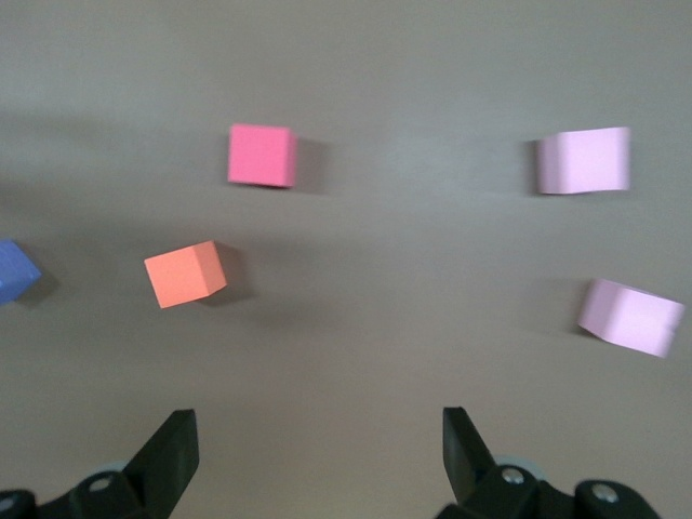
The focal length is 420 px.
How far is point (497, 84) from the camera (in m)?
0.470
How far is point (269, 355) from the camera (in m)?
0.535
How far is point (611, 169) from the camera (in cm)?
42.8
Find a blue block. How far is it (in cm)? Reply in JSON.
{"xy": [20, 273], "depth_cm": 51.1}
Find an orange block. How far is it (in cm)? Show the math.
Location: (186, 275)
Opposite edges: (152, 284), (220, 264)
Apparent size = sqrt((220 - 152)**2 + (284 - 264)**2) = 71 px
Physical size ~ 7.9 cm
Depth = focal length * physical size / apparent size = 420 * 7.9 / 71 = 46.7 cm
